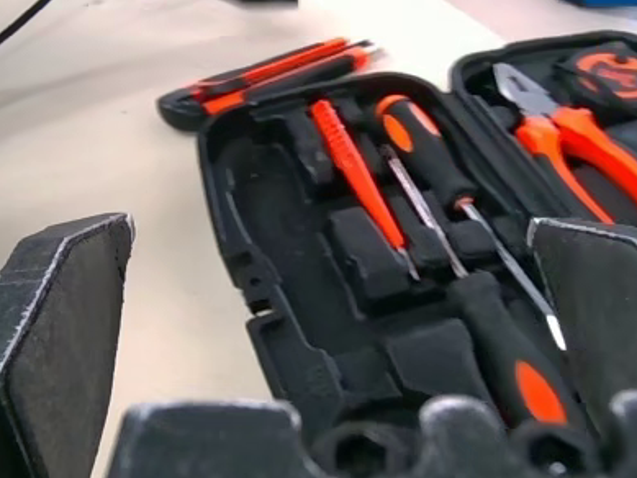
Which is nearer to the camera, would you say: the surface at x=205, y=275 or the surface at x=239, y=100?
The surface at x=205, y=275.
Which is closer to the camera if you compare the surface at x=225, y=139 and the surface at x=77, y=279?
The surface at x=77, y=279.
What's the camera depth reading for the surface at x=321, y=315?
Approx. 26.9 cm.
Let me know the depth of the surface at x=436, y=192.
Approx. 31.4 cm.
